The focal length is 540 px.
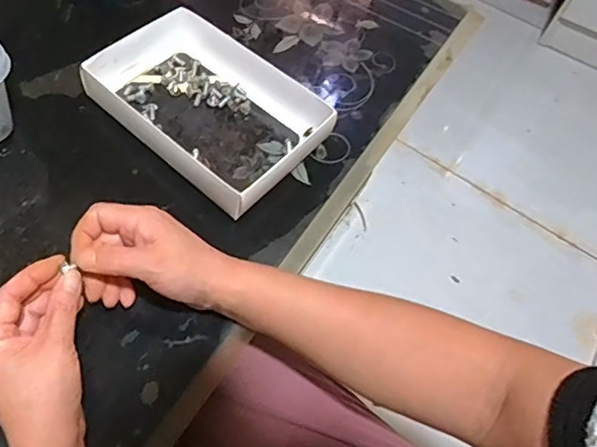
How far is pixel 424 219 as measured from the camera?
1.049 metres

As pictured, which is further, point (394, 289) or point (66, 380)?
point (394, 289)

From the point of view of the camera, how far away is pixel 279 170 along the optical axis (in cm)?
47.1

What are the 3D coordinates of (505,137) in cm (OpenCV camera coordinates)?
(44.2, -19.8, 124.8)

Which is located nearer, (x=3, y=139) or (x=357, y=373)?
(x=357, y=373)

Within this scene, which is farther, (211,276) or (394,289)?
(394,289)

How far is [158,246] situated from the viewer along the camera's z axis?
36.0 centimetres

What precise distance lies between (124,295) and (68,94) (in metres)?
0.222

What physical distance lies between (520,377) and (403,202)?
685 mm

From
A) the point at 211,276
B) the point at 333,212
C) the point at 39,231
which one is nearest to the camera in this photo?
the point at 211,276

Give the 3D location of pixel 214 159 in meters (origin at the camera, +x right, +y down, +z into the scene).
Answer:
(-0.079, -0.060, 0.486)

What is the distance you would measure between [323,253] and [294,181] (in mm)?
466

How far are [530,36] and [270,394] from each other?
1.299 meters

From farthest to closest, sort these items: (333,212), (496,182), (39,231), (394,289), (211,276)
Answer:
(496,182)
(394,289)
(333,212)
(39,231)
(211,276)

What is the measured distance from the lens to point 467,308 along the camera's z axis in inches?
39.03

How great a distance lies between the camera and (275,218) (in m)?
0.472

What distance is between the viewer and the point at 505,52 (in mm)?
1386

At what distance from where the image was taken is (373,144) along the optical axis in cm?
53.8

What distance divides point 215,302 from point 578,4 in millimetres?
1291

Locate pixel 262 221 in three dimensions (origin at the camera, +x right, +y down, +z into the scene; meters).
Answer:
(-0.033, -0.004, 0.467)

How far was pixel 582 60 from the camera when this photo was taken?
1.419m

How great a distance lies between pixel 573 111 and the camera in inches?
53.97

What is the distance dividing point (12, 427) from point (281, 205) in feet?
0.861
